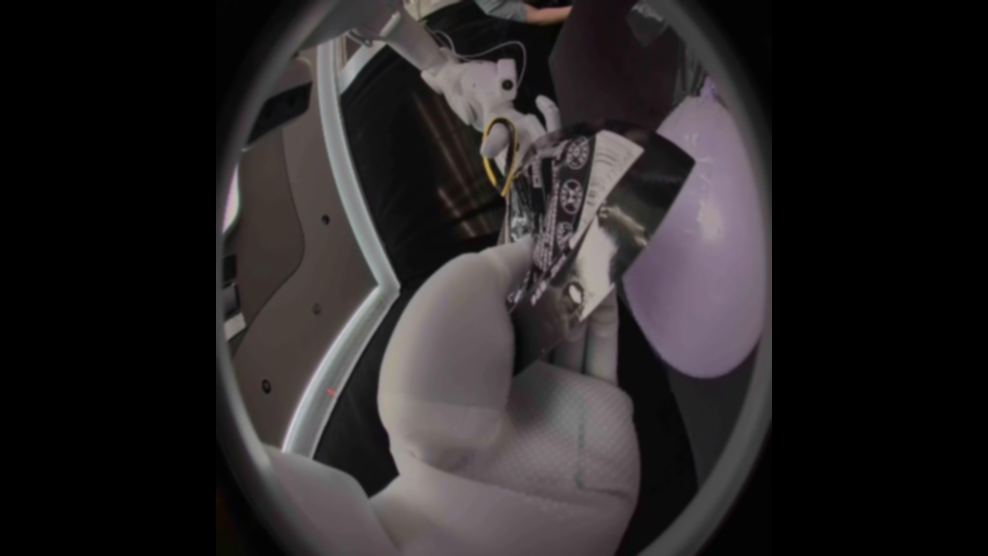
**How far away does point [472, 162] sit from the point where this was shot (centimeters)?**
103.5 cm

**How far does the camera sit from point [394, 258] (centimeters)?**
137.7 cm

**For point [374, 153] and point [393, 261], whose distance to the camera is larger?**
point [393, 261]

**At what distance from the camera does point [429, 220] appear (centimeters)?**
123.9 cm

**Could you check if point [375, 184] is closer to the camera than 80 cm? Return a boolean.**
false

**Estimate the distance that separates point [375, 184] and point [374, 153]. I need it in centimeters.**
22.1 cm

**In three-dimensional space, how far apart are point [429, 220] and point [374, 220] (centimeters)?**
56.6 cm

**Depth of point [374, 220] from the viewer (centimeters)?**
116.9 cm

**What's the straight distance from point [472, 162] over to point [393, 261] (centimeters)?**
106.8 cm

